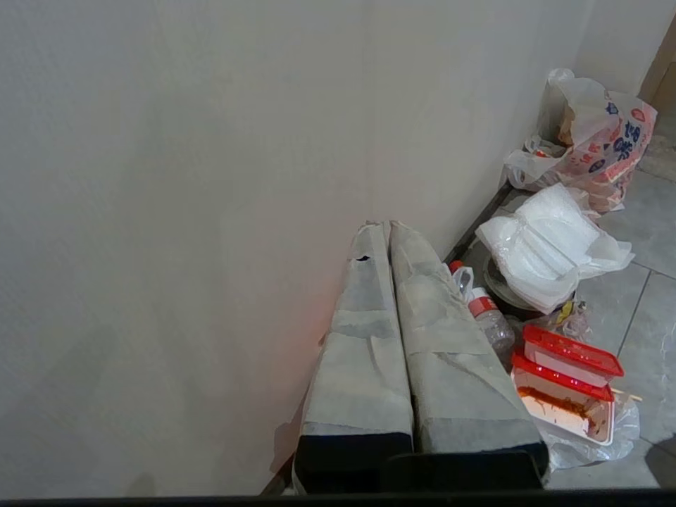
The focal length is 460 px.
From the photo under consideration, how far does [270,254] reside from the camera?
0.436 metres

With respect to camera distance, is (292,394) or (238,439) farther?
(292,394)

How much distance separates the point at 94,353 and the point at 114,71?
0.184 m

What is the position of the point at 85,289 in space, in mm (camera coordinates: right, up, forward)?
(-158, -23, 287)

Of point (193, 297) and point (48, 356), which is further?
point (193, 297)

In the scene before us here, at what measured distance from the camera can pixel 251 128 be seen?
344 millimetres

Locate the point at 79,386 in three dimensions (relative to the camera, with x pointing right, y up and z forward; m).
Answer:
(-0.178, -0.092, 0.316)

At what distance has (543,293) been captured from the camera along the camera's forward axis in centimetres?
80.6

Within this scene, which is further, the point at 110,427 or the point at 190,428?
the point at 190,428

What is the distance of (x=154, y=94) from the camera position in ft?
0.886

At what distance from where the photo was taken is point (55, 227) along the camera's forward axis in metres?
0.255

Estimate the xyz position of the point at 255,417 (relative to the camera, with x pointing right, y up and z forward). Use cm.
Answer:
(-10.1, -20.0, 55.6)

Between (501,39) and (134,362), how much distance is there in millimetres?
662

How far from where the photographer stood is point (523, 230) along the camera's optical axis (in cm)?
89.3

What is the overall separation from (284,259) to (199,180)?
0.151m

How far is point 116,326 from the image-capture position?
1.048 feet

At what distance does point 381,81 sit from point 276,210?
17.5 cm

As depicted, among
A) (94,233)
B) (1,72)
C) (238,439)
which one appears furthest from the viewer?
(238,439)

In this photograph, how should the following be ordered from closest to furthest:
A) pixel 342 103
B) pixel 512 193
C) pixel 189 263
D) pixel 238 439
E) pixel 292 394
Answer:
pixel 189 263
pixel 342 103
pixel 238 439
pixel 292 394
pixel 512 193

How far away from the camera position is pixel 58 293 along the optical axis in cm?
27.3

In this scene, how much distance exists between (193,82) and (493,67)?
57.5 centimetres

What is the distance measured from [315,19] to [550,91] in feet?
2.922

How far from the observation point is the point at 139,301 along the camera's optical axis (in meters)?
0.327
